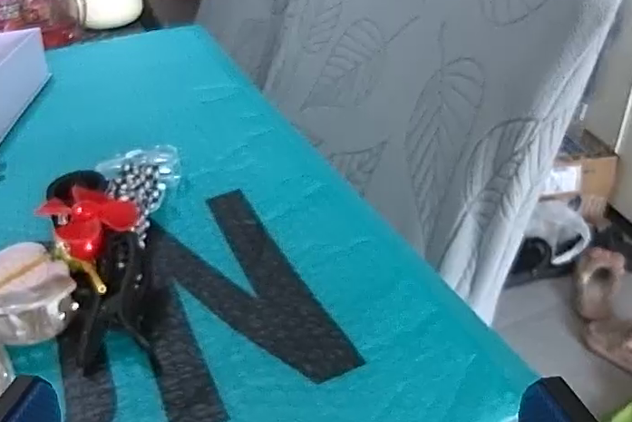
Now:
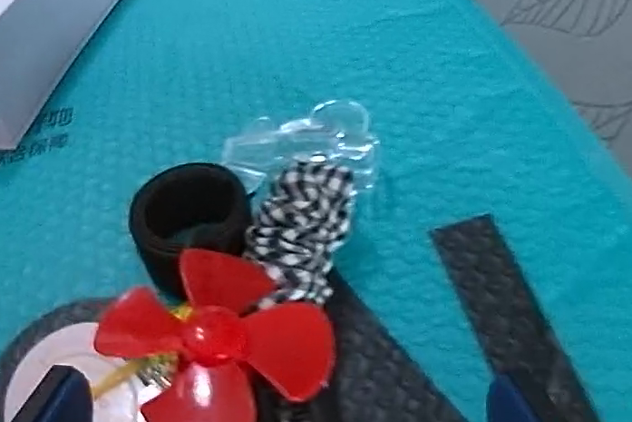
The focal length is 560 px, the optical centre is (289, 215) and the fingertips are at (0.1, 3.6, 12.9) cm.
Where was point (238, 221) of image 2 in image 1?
[100, 190]
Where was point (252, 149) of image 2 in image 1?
[111, 166]
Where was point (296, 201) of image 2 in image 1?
[128, 175]
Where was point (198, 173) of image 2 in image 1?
[80, 176]
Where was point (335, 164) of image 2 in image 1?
[150, 162]
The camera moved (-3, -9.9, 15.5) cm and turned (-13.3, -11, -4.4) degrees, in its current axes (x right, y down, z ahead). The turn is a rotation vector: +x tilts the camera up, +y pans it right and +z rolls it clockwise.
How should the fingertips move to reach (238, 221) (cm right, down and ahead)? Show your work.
In image 1: (100, 190)
Lens distortion: small
Corrected for the turn = (100, 190) rotated by (13.3, 11, 4.4) degrees = (216, 49)
Shift in y = 49 - 221 = -172 px
Pixels from centre = 49 - 215 = -166 px
Depth = (focal length × move down - pixels from centre × move ahead) / shift = (560 × (-9.9) - (-166) × 15.5) / (-172) = (-5544 - (-2573)) / (-172) = -2971 / (-172) = 17.3 cm
Right of the camera = (x - centre x) × depth / focal length = (238 - 289) × 17.3 / 560 = -1.6 cm
Down from the camera = (y - centre y) × depth / focal length = (221 - 215) × 17.3 / 560 = 0.2 cm
From the fingertips = (right, down, depth) - fingertips = (-1.6, 0.2, 17.3) - (0.1, 3.6, 12.9) = (-1.7, -3.4, 4.4) cm
Between the fingers? no
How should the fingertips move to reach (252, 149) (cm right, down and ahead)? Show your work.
In image 1: (111, 166)
Lens distortion: small
Corrected for the turn = (111, 166) rotated by (13.3, 11, 4.4) degrees = (228, 25)
Shift in y = 25 - 149 = -124 px
Pixels from centre = 25 - 215 = -190 px
Depth = (focal length × move down - pixels from centre × move ahead) / shift = (560 × (-9.9) - (-190) × 15.5) / (-124) = (-5544 - (-2945)) / (-124) = -2599 / (-124) = 21.0 cm
Right of the camera = (x - centre x) × depth / focal length = (252 - 289) × 21.0 / 560 = -1.4 cm
Down from the camera = (y - centre y) × depth / focal length = (149 - 215) × 21.0 / 560 = -2.5 cm
From the fingertips = (right, down, depth) - fingertips = (-1.4, -2.5, 21.0) - (0.1, 3.6, 12.9) = (-1.5, -6.1, 8.1) cm
Between the fingers? no
